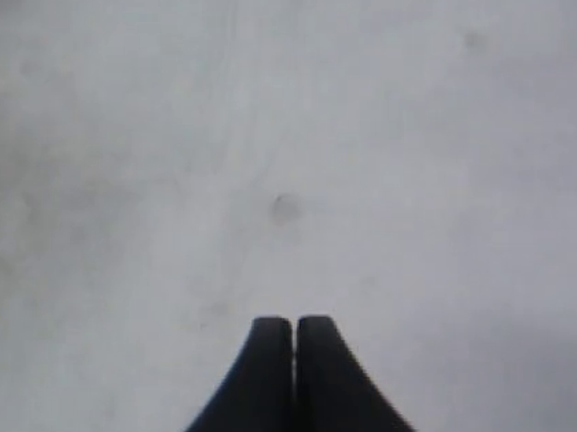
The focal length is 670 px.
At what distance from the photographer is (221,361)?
346 millimetres

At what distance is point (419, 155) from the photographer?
1.237 ft

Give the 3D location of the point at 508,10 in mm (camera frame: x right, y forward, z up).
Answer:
(134, 404, 125)

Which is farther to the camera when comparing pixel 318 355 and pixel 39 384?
pixel 39 384

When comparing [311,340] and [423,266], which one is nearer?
[311,340]

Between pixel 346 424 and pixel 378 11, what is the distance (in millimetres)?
362

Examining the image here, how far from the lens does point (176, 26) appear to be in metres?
0.410

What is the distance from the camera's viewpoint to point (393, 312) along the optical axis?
35.0 cm

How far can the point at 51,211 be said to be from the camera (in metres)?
0.374

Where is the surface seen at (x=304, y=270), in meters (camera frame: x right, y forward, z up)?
(0.008, 0.359, -0.029)

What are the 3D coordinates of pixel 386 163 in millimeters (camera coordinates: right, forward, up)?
(55, 376, 29)

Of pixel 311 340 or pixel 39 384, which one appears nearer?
pixel 311 340

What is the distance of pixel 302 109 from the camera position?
0.389 meters

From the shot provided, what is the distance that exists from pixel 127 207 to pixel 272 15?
148 mm

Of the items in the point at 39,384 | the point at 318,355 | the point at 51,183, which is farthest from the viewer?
the point at 51,183

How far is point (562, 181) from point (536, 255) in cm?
4.6

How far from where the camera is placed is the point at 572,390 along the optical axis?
1.101ft

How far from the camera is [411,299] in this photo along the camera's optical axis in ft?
1.154

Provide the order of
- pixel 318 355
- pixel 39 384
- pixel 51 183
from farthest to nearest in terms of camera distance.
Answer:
pixel 51 183 → pixel 39 384 → pixel 318 355

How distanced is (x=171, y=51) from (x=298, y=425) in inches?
13.12

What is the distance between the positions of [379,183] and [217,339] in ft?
0.399

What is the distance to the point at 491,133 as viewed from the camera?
14.93 inches

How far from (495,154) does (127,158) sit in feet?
0.682
